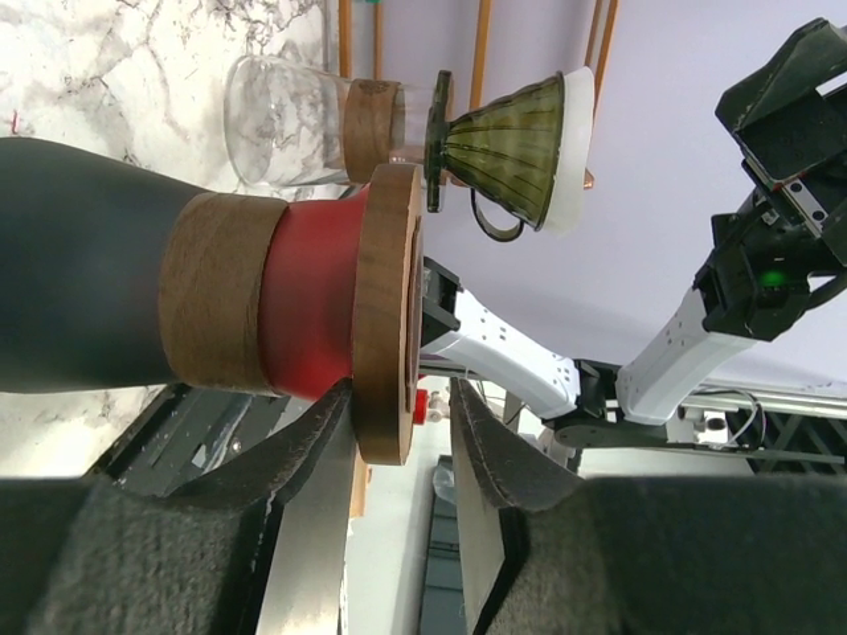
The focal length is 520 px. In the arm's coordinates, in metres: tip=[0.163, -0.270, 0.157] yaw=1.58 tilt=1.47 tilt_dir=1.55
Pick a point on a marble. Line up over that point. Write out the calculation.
Marble: pixel (119, 80)
Spot straight below the gripper: (139, 366)
Gap right in the image ≈ 0.136 m (measured parallel to the ground, though from here the point appears left of the landing spot)
Gap up in the image ≈ 0.016 m
Image right, in the arm's axes = (cos(yaw), sin(yaw)) = (cos(1.58), sin(1.58)) = (-0.009, 1.000)
Image up, in the arm's axes = (-sin(yaw), cos(yaw)) = (-1.000, -0.009)
Move = gap right × image right + gap up × image up = 0.136 × (-0.009, 1.000) + 0.016 × (-1.000, -0.009) = (-0.017, 0.136) m
Goal = tip + move = (0.163, -0.270) + (-0.017, 0.136) = (0.146, -0.134) m
Length of the move = √((-0.017)² + 0.136²) = 0.137 m
Lined up to begin with (within 0.02 m)? 0.137 ≥ 0.02, so no
